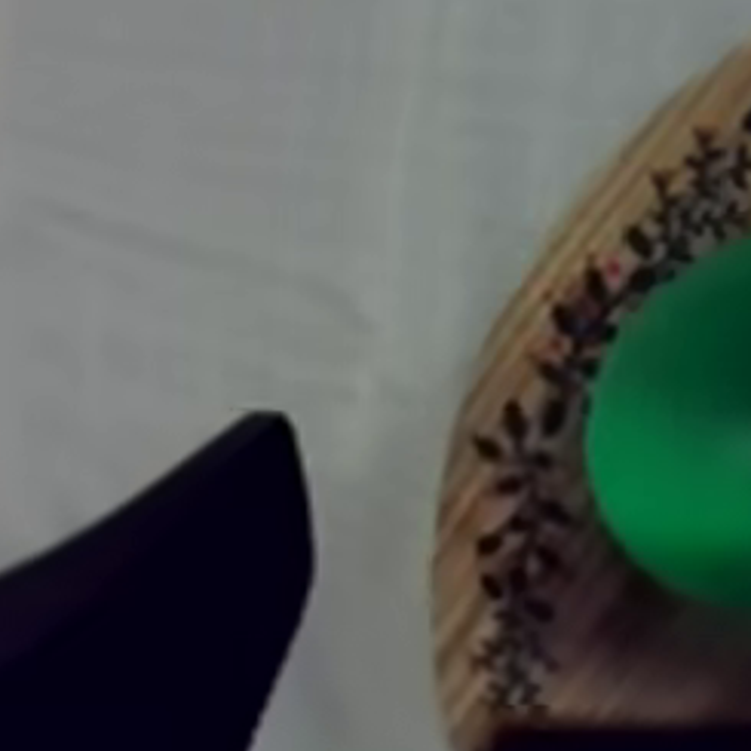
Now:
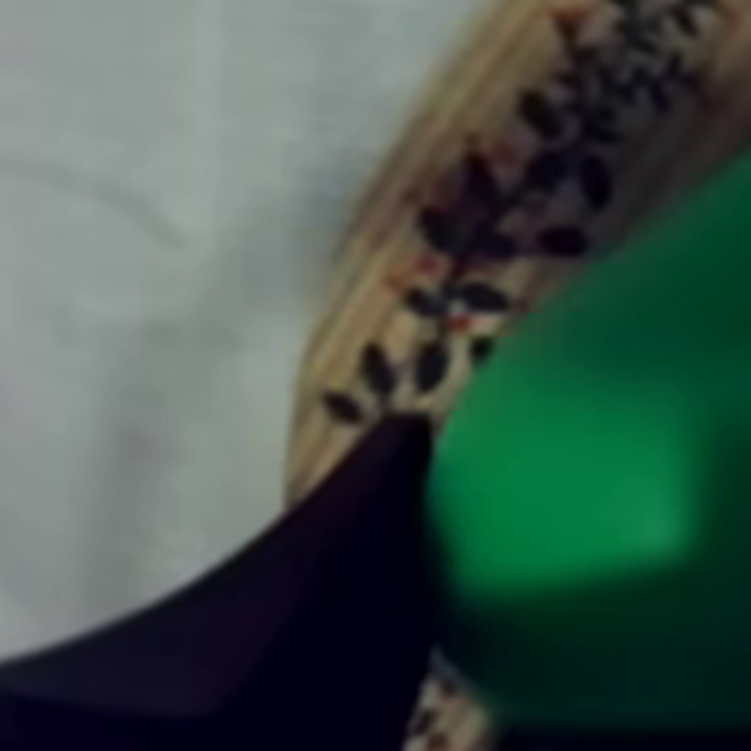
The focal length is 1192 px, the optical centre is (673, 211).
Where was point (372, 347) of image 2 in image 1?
[512, 404]
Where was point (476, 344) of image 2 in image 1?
[585, 399]
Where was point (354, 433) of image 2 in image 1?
[493, 469]
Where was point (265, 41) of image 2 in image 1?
[440, 184]
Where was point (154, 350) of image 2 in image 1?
[339, 410]
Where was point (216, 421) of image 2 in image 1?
[385, 463]
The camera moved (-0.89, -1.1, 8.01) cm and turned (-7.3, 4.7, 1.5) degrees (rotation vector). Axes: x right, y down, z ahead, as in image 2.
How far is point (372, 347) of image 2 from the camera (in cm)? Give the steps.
Same point in image 1: (512, 404)
Lens distortion: too large to triangulate
Depth ~ 19.0 cm
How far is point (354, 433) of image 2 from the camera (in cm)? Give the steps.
Same point in image 1: (493, 469)
Lens distortion: too large to triangulate
Depth ~ 19.4 cm
